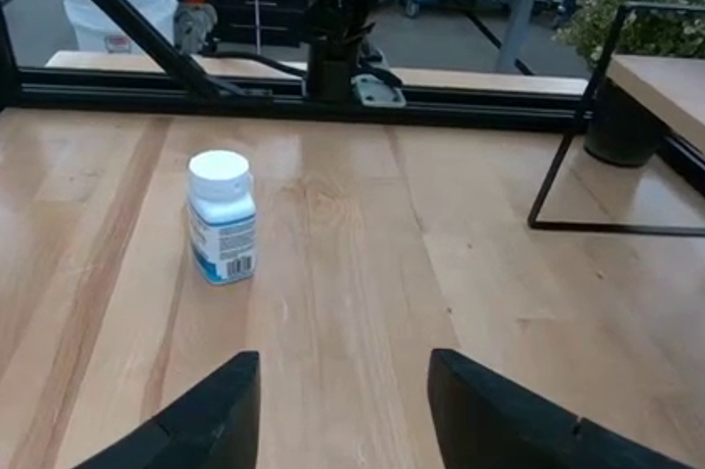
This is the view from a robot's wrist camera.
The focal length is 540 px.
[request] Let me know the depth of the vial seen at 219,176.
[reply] 13.7 inches
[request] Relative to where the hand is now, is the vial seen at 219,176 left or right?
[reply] left
